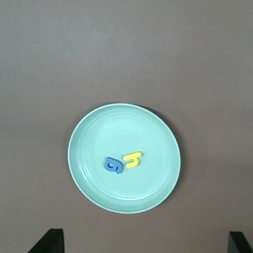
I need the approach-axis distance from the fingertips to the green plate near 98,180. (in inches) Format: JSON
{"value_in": 13.8}
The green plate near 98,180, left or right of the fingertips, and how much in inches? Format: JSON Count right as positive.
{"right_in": -4.5}
